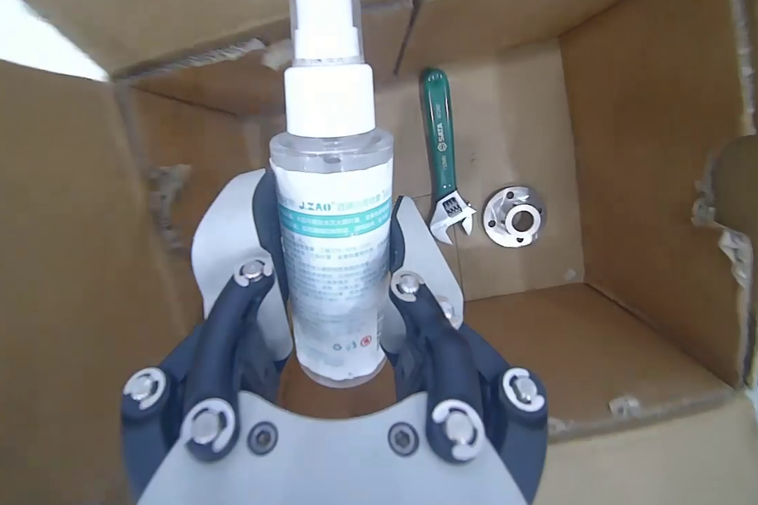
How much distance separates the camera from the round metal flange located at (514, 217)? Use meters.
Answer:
0.290 meters.
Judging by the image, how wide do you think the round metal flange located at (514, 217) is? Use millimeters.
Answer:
53 millimeters.
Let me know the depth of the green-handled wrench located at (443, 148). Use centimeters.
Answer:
28.5 centimeters.
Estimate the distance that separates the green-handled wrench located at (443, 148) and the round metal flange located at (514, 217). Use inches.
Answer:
3.5 inches.
